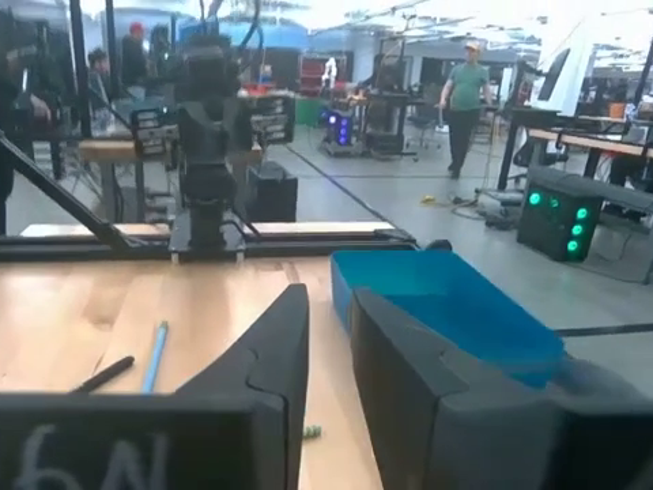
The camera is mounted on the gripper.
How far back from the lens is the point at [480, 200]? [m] 4.37 meters
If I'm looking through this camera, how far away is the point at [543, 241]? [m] 3.40 meters
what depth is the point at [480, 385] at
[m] 0.06 meters
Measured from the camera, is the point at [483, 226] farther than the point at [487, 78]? No
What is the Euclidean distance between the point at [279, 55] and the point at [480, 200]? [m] 2.59 meters
